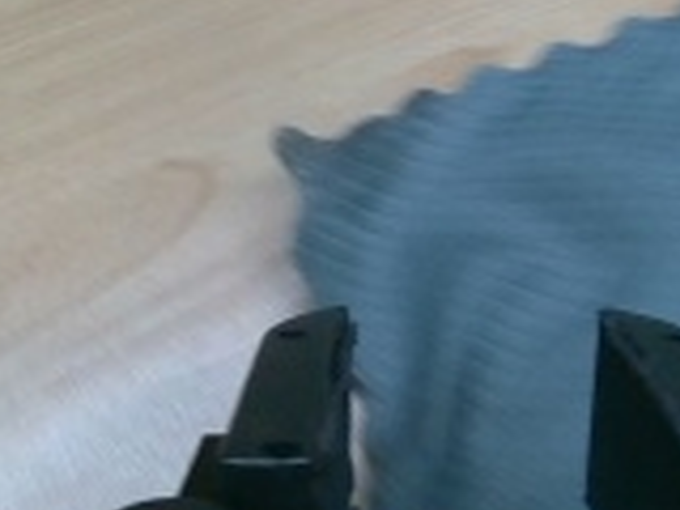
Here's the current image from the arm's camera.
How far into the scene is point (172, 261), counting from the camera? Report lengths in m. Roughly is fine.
0.14 m.

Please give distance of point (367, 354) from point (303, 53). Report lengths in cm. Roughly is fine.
6 cm.

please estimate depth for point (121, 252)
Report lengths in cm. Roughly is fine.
14 cm.

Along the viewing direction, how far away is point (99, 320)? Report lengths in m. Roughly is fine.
0.13 m.

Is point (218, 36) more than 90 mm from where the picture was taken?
Yes.

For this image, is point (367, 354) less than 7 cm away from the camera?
No.

